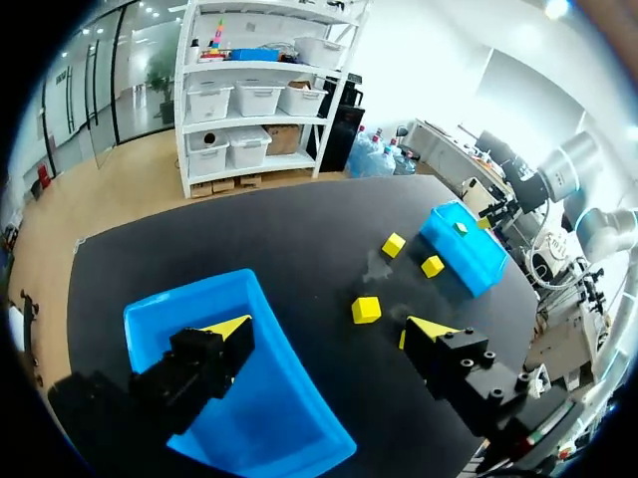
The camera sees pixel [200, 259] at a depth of 11.2 inches.
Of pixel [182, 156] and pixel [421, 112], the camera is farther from pixel [421, 112].
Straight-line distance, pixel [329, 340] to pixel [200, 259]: 9.0 inches.
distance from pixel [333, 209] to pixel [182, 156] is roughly 49.4 inches
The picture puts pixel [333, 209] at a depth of 17.4 inches.
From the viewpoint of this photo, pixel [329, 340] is 10.3 inches away.
